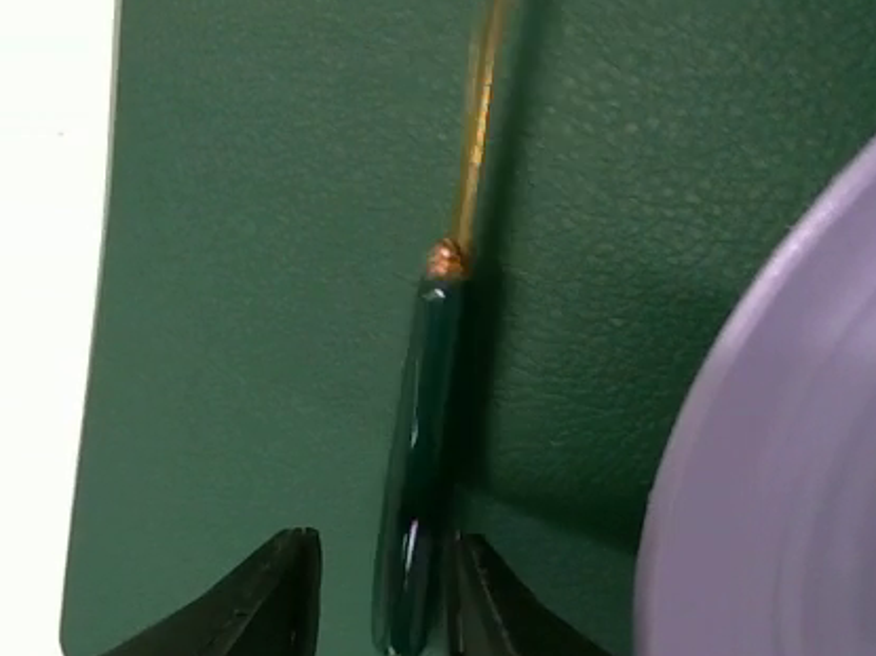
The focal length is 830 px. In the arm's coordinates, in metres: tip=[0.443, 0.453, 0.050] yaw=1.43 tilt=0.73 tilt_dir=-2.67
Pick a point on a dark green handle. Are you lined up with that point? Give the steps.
Dark green handle: pixel (414, 473)
Where the gripper would land if lowered vertically: (407, 528)
Gap right in the image ≈ 0.001 m
Gap up in the image ≈ 0.010 m
Image right, in the arm's axes = (cos(yaw), sin(yaw)) = (cos(1.43), sin(1.43)) = (0.140, 0.990)
Image up, in the arm's axes = (-sin(yaw), cos(yaw)) = (-0.990, 0.140)
Move = gap right * image right + gap up * image up = 0.001 * (0.140, 0.990) + 0.010 * (-0.990, 0.140) = (-0.010, 0.002) m
New position = tip + move = (0.443, 0.453) + (-0.010, 0.002) = (0.433, 0.455) m
Length of the move = sqrt((-0.010)^2 + 0.002^2) = 0.010 m
Lined up (within 0.02 m)? 0.010 < 0.02, so yes
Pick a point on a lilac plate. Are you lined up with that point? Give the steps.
Lilac plate: pixel (858, 410)
Where the gripper would land if lowered vertically: (407, 528)
Gap right in the image ≈ 0.072 m
Gap up in the image ≈ 0.031 m
Image right, in the arm's axes = (cos(yaw), sin(yaw)) = (cos(1.43), sin(1.43)) = (0.140, 0.990)
Image up, in the arm's axes = (-sin(yaw), cos(yaw)) = (-0.990, 0.140)
Move = gap right * image right + gap up * image up = 0.072 * (0.140, 0.990) + 0.031 * (-0.990, 0.140) = (-0.021, 0.076) m
New position = tip + move = (0.443, 0.453) + (-0.021, 0.076) = (0.422, 0.529) m
Length of the move = sqrt((-0.021)^2 + 0.076^2) = 0.079 m
Lined up (within 0.02 m)? 0.079 >= 0.02, so no
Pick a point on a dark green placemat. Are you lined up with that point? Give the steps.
Dark green placemat: pixel (248, 260)
Where the gripper would land if lowered vertically: (407, 528)
Gap right in the image ≈ -0.040 m
Gap up in the image ≈ 0.048 m
Image right, in the arm's axes = (cos(yaw), sin(yaw)) = (cos(1.43), sin(1.43)) = (0.140, 0.990)
Image up, in the arm's axes = (-sin(yaw), cos(yaw)) = (-0.990, 0.140)
Move = gap right * image right + gap up * image up = -0.040 * (0.140, 0.990) + 0.048 * (-0.990, 0.140) = (-0.053, -0.033) m
New position = tip + move = (0.443, 0.453) + (-0.053, -0.033) = (0.390, 0.420) m
Length of the move = sqrt((-0.053)^2 + (-0.033)^2) = 0.062 m
Lined up (within 0.02 m)? 0.062 >= 0.02, so no
